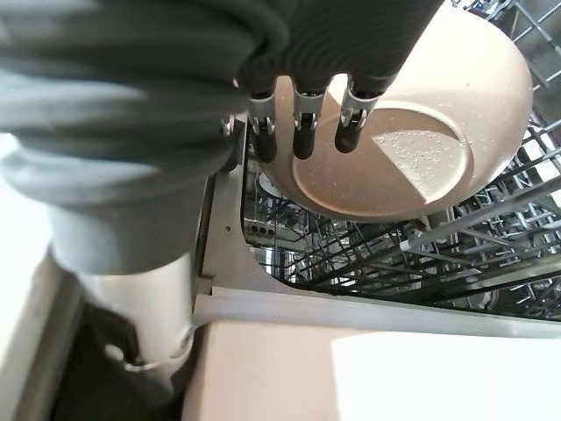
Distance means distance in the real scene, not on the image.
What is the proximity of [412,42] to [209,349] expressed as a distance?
0.094 metres

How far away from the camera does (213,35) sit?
4.5 cm

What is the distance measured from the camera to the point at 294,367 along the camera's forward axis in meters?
0.079

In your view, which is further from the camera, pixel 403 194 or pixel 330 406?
pixel 403 194

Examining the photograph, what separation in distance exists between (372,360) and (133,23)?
0.336 ft

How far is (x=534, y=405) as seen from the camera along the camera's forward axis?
113 mm

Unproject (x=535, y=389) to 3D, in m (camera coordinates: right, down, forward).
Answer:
(0.116, 0.072, 0.117)

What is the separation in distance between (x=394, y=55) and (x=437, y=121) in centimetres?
15.7

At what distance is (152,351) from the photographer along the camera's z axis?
77mm

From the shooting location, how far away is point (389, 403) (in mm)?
86

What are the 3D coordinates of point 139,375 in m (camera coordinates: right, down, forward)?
(-0.037, 0.045, 0.082)

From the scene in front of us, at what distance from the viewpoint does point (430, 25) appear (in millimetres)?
167

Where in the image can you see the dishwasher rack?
(457, 245)

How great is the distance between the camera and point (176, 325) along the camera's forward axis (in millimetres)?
76

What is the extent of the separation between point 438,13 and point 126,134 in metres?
0.207

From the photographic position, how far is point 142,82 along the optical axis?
0.045 meters

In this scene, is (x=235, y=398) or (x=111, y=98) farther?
(x=235, y=398)

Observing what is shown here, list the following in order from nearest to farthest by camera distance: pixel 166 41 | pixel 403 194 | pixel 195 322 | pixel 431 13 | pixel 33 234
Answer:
pixel 166 41 < pixel 431 13 < pixel 33 234 < pixel 195 322 < pixel 403 194
